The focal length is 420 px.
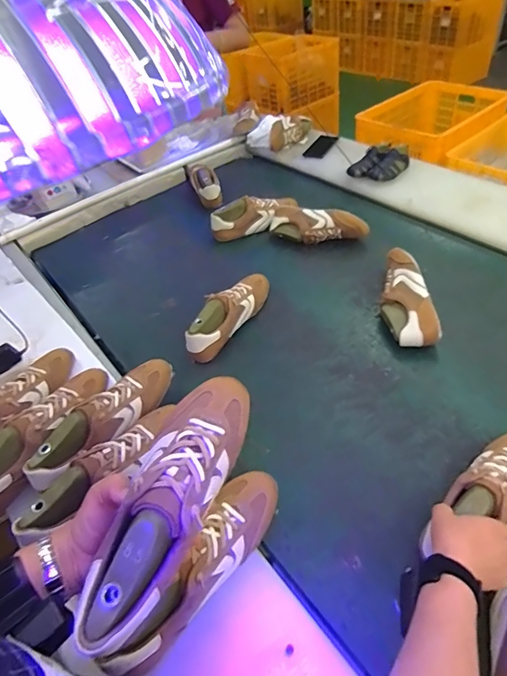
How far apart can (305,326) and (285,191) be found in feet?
2.06

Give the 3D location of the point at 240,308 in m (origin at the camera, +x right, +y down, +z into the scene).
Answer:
(-0.027, -0.068, 0.896)

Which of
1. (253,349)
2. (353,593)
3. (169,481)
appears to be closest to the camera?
(169,481)

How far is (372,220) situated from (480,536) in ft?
2.79

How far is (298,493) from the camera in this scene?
68.6cm

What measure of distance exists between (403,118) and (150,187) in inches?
52.62

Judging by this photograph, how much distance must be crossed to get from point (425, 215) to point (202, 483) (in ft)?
3.23

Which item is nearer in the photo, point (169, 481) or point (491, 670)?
point (169, 481)

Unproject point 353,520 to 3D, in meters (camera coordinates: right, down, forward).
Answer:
(0.150, 0.266, 0.654)

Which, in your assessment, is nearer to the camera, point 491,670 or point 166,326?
point 491,670

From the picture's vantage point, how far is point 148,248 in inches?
48.47

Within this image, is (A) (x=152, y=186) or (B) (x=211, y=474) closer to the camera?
(B) (x=211, y=474)

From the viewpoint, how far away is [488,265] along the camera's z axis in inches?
38.46

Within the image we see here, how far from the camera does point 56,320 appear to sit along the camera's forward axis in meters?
0.97

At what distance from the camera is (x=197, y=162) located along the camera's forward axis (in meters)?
1.48

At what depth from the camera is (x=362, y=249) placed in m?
1.06

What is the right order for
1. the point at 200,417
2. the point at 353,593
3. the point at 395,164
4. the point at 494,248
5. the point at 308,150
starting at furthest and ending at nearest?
1. the point at 308,150
2. the point at 395,164
3. the point at 494,248
4. the point at 353,593
5. the point at 200,417

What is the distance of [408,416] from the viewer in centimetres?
74.3

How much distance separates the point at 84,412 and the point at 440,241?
921 millimetres

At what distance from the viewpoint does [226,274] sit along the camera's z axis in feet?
3.48

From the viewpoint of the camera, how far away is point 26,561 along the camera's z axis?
429mm

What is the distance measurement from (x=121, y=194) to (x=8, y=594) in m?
1.21

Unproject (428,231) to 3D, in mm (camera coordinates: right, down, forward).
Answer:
(478, -294, 1082)
